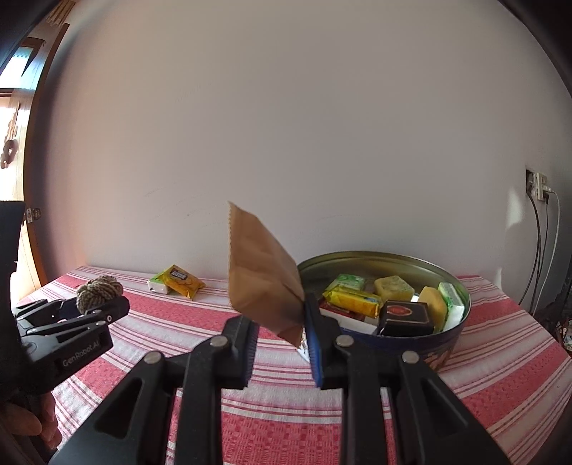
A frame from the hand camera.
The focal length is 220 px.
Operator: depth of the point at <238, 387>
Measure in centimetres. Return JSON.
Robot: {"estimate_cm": 6.4}
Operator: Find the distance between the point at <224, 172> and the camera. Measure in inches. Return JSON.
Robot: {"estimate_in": 15.3}
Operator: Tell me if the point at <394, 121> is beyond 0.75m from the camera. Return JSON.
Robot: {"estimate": false}
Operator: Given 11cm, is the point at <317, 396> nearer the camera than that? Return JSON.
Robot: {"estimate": false}
